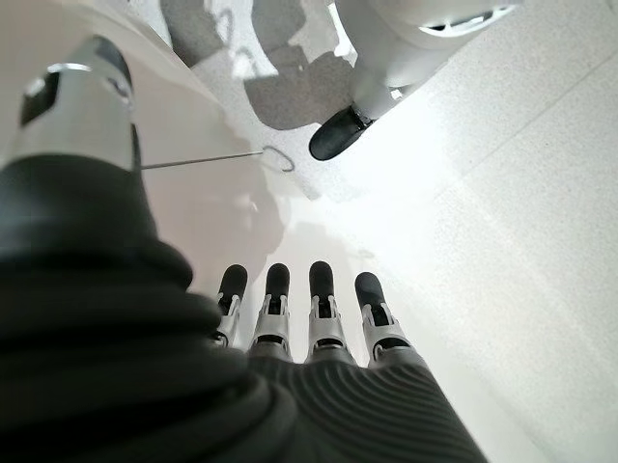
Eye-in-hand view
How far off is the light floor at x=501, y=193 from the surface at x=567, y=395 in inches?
18.1 inches
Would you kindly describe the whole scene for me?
Jointed robotic fingers in silver and grey with black tips reach over a pale, brightly lit surface. A thin wire with a looped end is visible, and dark shadows fall near the top. A black ribbed part fills much of the lower left.
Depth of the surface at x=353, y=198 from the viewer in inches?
26.3 inches
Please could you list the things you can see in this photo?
Robotic fingers with black tips, a black ribbed part, a thin looped wire, a pale speckled surface and shadows.
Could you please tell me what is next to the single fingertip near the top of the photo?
A thin wire with a looped end.
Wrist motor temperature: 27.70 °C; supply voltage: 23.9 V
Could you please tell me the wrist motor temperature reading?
27.70 °C
